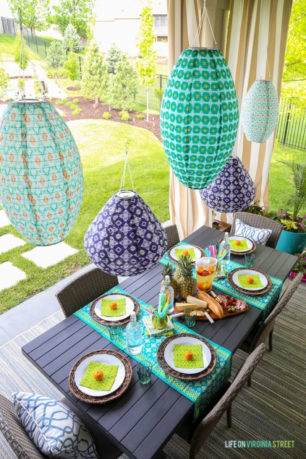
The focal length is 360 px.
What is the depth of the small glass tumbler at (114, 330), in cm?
210.0
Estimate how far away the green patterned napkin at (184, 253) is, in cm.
289.1
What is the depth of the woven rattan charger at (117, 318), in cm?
227.0
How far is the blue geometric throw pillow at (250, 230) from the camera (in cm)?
324.2
